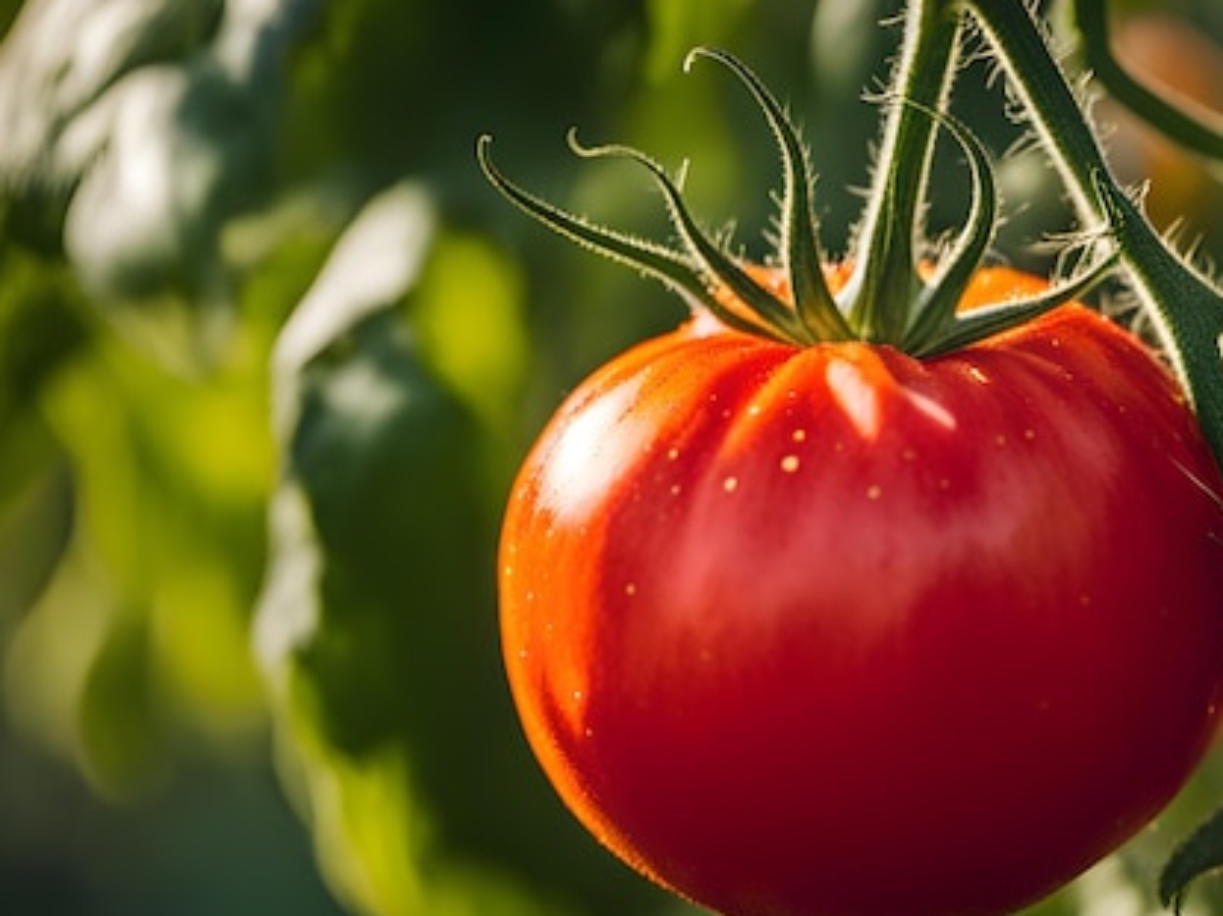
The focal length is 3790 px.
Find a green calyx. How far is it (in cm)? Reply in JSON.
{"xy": [808, 257], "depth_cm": 37.0}
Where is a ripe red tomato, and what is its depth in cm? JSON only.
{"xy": [873, 614], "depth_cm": 35.0}
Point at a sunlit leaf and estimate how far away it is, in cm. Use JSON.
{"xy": [408, 625], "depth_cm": 47.9}
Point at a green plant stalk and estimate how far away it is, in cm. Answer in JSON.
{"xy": [903, 157], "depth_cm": 36.9}
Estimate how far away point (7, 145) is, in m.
0.464
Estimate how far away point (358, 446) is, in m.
0.468
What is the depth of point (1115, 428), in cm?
36.1
